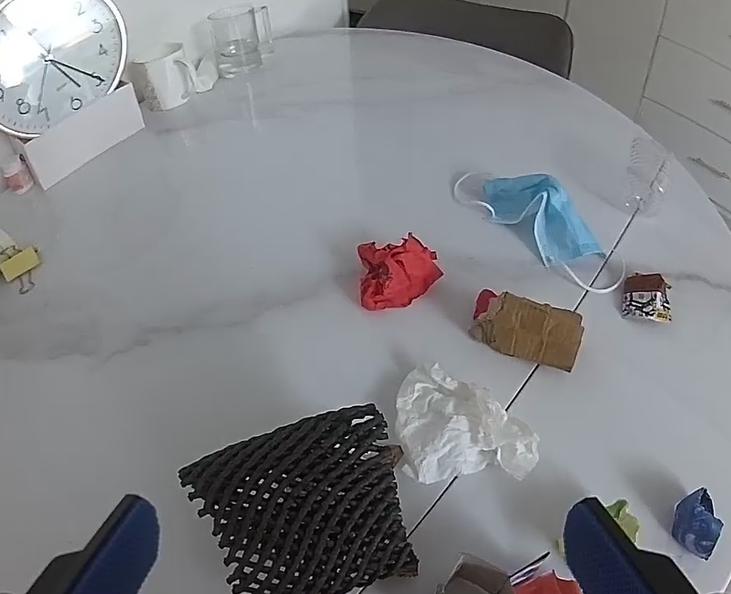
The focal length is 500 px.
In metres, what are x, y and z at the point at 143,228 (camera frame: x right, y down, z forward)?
(-0.258, -0.087, 0.547)

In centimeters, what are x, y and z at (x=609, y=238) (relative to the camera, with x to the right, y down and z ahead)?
(27.4, -7.3, 51.9)

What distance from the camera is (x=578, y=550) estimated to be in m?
0.099

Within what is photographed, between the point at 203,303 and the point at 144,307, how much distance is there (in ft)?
0.207

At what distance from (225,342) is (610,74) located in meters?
2.081

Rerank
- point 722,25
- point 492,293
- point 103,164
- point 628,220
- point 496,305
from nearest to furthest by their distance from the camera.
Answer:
1. point 496,305
2. point 492,293
3. point 628,220
4. point 103,164
5. point 722,25

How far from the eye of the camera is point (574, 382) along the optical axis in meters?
0.394

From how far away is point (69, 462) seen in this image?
1.152 ft

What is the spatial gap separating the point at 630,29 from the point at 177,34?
5.751 ft

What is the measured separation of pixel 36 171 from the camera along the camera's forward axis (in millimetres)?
607

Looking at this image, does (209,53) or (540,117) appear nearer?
(540,117)

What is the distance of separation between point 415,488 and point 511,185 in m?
0.339

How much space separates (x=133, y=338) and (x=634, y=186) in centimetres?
57.4

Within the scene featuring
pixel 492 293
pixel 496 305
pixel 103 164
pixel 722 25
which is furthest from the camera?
pixel 722 25

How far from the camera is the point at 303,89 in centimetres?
77.2

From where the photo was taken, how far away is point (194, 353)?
16.66 inches

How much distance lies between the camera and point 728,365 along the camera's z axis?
1.316 ft

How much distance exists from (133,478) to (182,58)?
66.1cm

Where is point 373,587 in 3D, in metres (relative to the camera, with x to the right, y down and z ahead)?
(0.006, 0.190, 0.290)

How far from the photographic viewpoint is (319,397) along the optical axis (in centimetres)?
39.1

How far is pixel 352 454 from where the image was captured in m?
0.287

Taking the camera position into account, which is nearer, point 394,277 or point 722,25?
point 394,277

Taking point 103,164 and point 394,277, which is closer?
point 394,277
